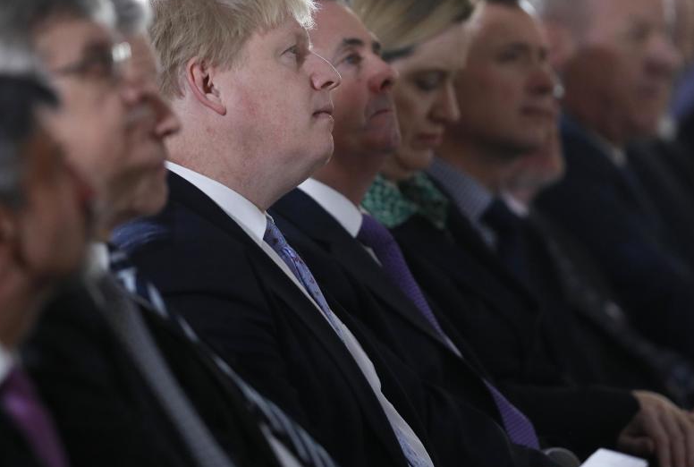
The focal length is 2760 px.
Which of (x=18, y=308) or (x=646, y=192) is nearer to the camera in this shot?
(x=18, y=308)

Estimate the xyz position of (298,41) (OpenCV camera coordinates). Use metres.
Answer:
(-0.09, -0.35, 5.03)

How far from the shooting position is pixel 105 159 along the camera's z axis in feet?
11.1

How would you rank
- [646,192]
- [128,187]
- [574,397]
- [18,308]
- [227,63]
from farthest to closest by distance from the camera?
[646,192] > [574,397] > [227,63] > [128,187] > [18,308]

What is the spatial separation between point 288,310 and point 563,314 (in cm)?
315

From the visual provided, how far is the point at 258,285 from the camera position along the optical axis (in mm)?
4446

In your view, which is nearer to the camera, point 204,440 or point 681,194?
point 204,440

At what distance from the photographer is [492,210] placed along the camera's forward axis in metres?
7.49

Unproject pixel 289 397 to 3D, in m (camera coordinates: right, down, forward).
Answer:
(-0.09, 0.25, 4.28)

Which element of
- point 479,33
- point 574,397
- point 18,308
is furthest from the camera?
point 479,33

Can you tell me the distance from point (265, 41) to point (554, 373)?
205 centimetres

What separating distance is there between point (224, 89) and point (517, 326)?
6.11 feet

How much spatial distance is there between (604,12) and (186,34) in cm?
513

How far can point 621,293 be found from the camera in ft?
29.1

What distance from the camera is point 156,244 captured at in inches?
175

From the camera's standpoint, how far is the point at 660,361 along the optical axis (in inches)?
331

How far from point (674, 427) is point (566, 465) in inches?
15.7

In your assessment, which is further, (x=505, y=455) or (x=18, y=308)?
(x=505, y=455)

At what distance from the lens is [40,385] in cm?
319

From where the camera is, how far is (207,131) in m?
4.91

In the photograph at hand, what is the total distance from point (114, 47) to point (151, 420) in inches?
19.1

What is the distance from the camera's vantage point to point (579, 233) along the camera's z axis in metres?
8.85

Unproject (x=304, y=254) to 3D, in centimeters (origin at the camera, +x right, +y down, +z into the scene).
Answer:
(-8, 4, 538)
